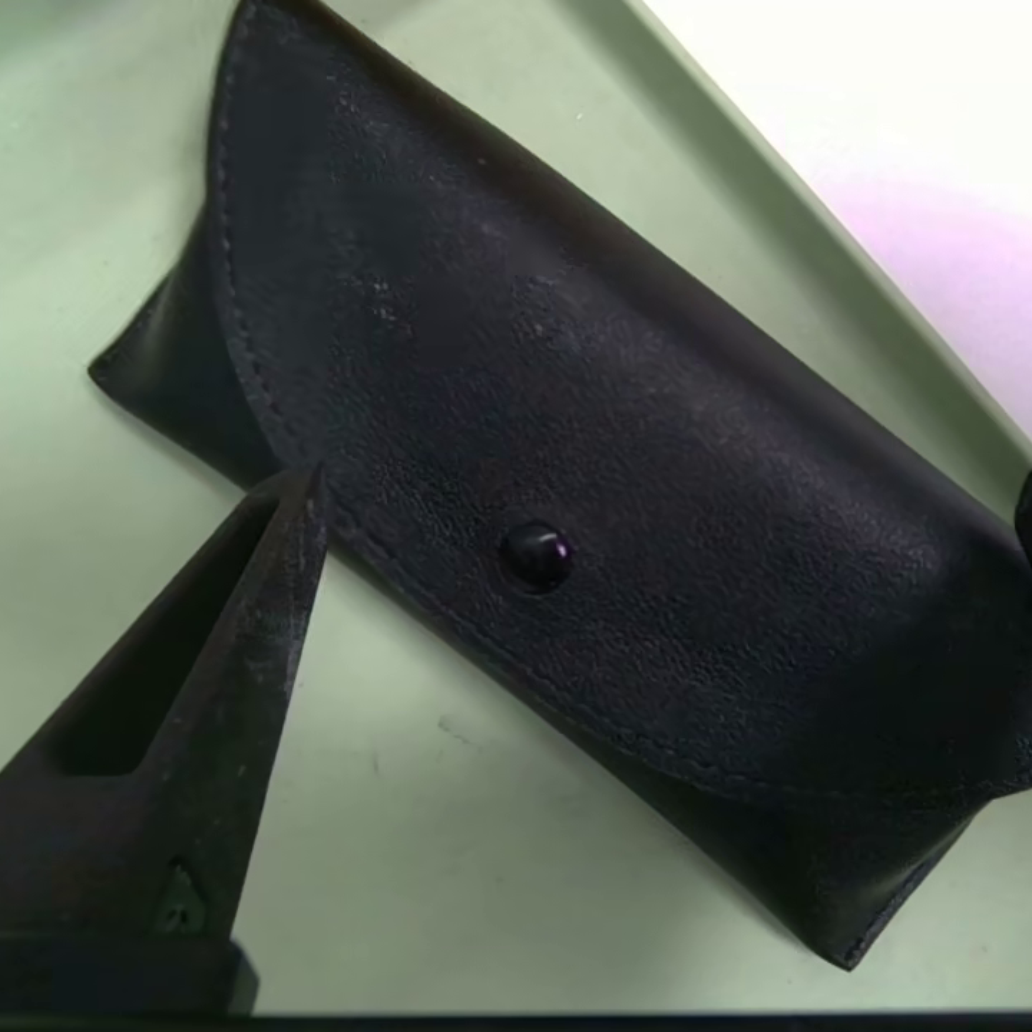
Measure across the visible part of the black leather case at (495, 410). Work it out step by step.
True size ≈ 14.5 cm
Edge pixels: (208, 184), (989, 799)
Apparent size = sqrt((989 - 208)^2 + (799 - 184)^2) = 994 px
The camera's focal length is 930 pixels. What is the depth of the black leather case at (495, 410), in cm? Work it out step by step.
Distance from the camera = focal length * true size / apparent size = 930 * 14.5 / 994 = 13.6 cm
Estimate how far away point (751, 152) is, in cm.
17.3
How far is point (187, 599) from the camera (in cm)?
9.2
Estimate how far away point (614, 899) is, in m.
0.158
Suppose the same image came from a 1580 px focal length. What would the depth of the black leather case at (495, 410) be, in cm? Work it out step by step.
Distance from the camera = focal length * true size / apparent size = 1580 * 14.5 / 994 = 23.0 cm
